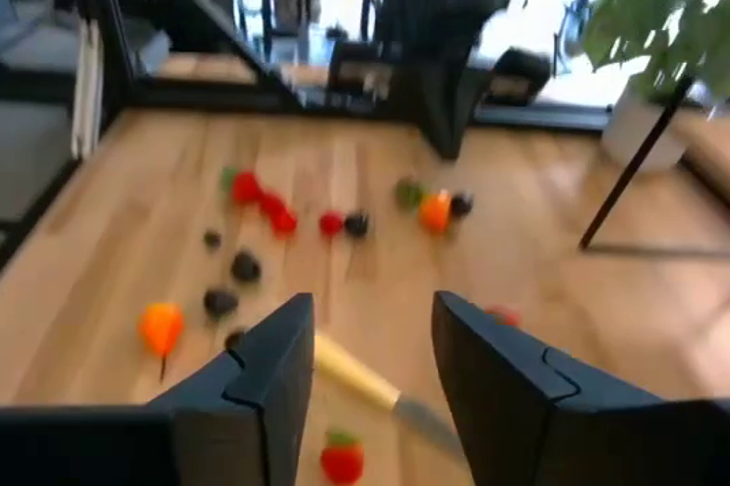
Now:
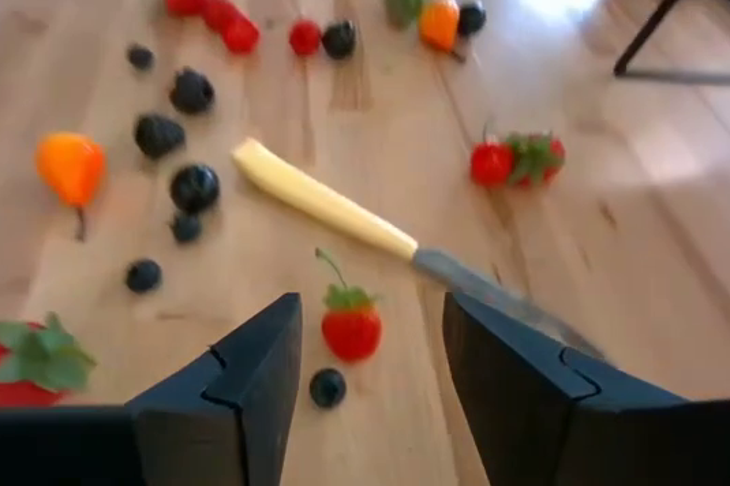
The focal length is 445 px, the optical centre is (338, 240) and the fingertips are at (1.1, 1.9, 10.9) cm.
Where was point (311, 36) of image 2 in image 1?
[336, 223]
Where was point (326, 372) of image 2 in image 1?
out of view
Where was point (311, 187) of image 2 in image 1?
[324, 346]
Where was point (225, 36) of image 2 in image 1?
[274, 220]
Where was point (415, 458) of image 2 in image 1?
out of view
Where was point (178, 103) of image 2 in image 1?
[235, 274]
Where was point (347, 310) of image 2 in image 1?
[341, 445]
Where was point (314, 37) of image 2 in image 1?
[338, 224]
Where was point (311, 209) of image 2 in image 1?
[325, 364]
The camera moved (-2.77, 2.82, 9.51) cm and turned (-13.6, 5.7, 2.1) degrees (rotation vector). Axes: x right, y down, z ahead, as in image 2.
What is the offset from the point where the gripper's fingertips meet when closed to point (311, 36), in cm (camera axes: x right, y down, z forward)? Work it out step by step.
Same point in image 1: (336, 223)
Lens distortion: small
Corrected for the turn = (336, 223) rotated by (13.6, -5.7, -2.1) degrees = (288, 115)
Disparity in y = 115 − 36 = 79 px
Pixels from centre = 115 − 240 = -125 px
Depth = (focal length × move down − pixels from centre × move ahead) ÷ disparity = (445 × 2.82 − (-125) × 9.51) ÷ 79 = (1254.9 − (-1188.75)) ÷ 79 = 2443.65 ÷ 79 = 30.9 cm
Right of the camera ≈ -1.8 cm
Down from the camera ≈ -14.3 cm
From the fingertips = (right, down, depth) − fingertips = (-1.8, -14.3, 30.9) − (1.1, 1.9, 10.9) = (-2.9, -16.2, 20.0) cm
Between the fingers? no
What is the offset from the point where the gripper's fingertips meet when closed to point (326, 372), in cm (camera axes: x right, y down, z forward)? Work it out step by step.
Same point in image 1: out of view, so can't triangulate
Depth by eye ≈ 18.0 cm
Right of the camera = (x − centre x) × depth ÷ focal length = (326 − 338) × 18.0 ÷ 445 = -0.5 cm
Down from the camera = (y − centre y) × depth ÷ focal length = (372 − 240) × 18.0 ÷ 445 = 5.3 cm
From the fingertips = (right, down, depth) − fingertips = (-0.5, 5.3, 18.0) − (1.1, 1.9, 10.9) = (-1.6, 3.4, 7.1) cm
Between the fingers? no
